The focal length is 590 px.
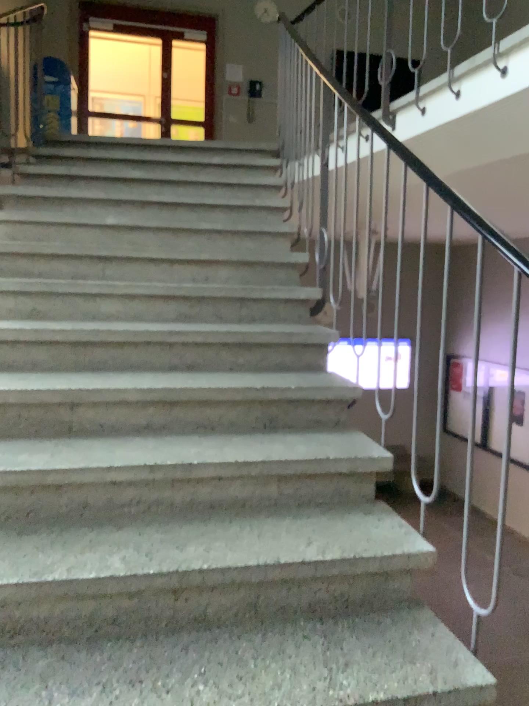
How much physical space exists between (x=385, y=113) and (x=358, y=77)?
0.41 m

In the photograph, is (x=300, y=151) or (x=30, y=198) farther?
(x=30, y=198)

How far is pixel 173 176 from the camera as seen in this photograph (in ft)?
12.3

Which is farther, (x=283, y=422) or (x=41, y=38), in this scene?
(x=41, y=38)

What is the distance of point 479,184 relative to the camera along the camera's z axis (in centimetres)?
356

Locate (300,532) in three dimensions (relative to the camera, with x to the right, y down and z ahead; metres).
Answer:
(0.10, 0.50, 1.60)

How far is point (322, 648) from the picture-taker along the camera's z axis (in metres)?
1.34

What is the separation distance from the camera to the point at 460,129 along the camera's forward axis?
279cm

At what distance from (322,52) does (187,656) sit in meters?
3.70

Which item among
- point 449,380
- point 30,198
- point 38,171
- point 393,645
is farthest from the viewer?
point 38,171

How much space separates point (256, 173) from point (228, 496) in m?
2.62

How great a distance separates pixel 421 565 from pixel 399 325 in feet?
2.22

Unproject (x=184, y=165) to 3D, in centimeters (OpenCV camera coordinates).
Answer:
(-52, -118, 390)

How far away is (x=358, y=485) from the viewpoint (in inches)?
71.1

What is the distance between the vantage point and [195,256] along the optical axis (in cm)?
291

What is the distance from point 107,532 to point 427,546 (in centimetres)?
83

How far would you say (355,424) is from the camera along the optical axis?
2.01 meters

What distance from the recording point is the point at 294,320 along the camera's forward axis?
253 centimetres

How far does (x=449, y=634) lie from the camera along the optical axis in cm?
139

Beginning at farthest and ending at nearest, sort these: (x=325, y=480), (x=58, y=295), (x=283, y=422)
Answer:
1. (x=58, y=295)
2. (x=283, y=422)
3. (x=325, y=480)

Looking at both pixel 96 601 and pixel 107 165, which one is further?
pixel 107 165

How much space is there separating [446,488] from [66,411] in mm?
1161

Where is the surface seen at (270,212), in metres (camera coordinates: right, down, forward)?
(0.04, -0.76, 3.41)
